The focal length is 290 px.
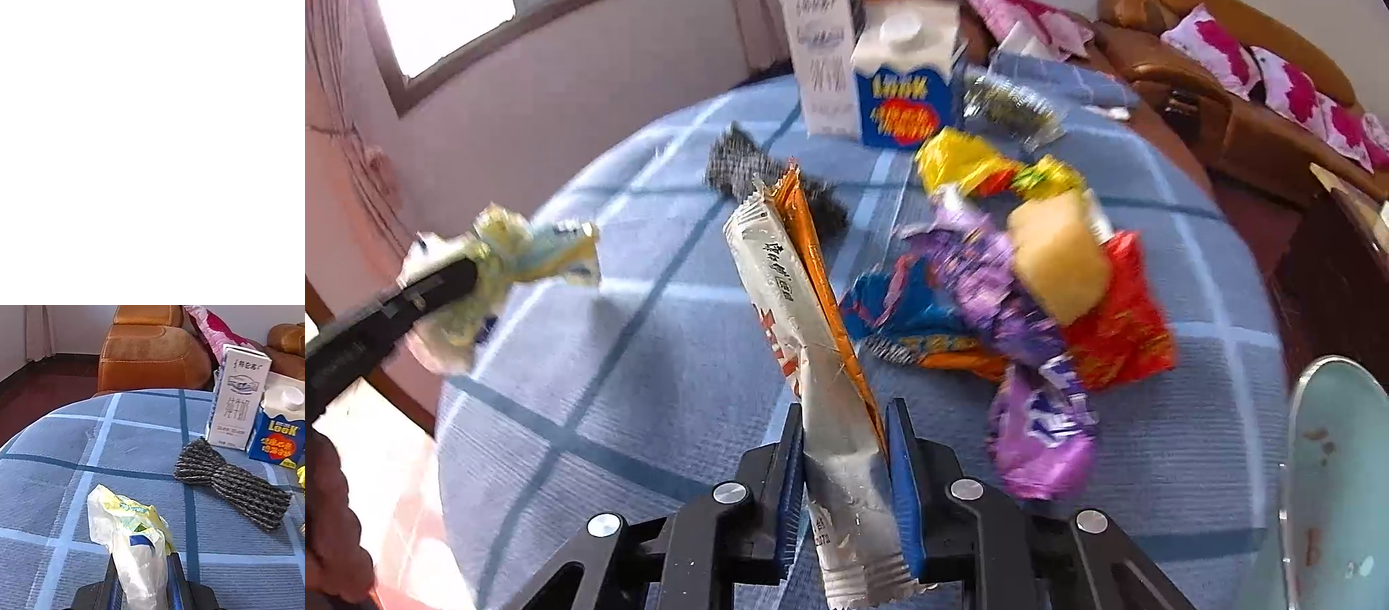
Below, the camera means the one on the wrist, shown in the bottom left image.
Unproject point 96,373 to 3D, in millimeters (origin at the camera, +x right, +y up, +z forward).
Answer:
(-455, 701, 2331)

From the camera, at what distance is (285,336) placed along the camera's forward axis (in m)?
2.056

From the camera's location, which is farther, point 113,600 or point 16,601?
point 16,601

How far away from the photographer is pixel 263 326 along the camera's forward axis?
229.4 cm

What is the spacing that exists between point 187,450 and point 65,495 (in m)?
0.130

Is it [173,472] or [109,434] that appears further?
[109,434]

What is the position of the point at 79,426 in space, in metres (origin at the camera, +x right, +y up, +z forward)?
(-0.094, 0.041, 0.372)

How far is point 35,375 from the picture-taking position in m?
2.230

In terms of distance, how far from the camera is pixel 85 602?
0.270 feet

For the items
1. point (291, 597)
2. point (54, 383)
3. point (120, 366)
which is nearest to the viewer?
point (291, 597)

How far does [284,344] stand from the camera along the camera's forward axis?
205.9 cm

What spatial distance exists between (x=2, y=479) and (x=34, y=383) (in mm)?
2082

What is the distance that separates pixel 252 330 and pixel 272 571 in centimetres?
256.5

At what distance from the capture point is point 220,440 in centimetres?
38.0

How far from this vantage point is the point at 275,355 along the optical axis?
2.052 m

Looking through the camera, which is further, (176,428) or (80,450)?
(176,428)

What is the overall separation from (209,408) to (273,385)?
146 mm

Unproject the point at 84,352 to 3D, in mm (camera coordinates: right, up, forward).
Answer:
(-604, 965, 2506)

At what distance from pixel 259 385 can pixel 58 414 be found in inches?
10.51

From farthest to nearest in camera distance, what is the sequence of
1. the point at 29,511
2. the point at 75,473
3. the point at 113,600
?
the point at 75,473 → the point at 29,511 → the point at 113,600

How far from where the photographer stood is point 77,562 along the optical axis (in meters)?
0.205

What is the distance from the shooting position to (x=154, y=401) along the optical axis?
463 mm

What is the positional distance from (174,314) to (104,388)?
49.1 cm
